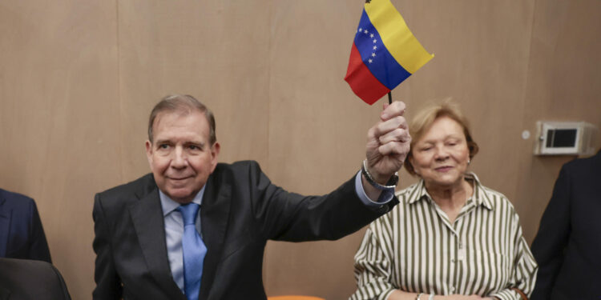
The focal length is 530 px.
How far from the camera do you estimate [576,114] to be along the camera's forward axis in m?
2.80

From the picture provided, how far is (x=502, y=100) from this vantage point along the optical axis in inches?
107

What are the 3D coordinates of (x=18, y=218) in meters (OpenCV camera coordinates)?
(-1.17, 0.28, 2.19)

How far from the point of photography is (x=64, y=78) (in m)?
2.41

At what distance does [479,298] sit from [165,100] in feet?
4.48

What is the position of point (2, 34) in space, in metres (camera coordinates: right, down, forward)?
(-1.32, -0.51, 2.35)

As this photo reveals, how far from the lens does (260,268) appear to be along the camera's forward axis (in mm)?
1719

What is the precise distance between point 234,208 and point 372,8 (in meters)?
0.76

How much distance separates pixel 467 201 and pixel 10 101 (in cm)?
206

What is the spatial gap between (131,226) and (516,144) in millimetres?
2043

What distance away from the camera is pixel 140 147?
2.51 meters

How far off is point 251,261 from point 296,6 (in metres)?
1.35

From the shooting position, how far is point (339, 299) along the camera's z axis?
9.32 feet

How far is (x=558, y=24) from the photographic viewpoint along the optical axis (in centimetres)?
270

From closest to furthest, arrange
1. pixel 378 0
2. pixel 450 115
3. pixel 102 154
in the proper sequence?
pixel 378 0
pixel 450 115
pixel 102 154

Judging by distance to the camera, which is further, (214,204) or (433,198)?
(433,198)

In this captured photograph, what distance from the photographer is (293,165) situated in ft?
8.72

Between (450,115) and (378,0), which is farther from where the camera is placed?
(450,115)

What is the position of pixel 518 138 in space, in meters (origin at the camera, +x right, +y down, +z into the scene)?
(1.15, -0.06, 2.78)

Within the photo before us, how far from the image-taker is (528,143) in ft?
9.18

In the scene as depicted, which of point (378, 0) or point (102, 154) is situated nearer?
point (378, 0)

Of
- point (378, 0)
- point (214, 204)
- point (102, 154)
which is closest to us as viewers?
point (378, 0)

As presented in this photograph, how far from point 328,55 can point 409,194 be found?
0.81m
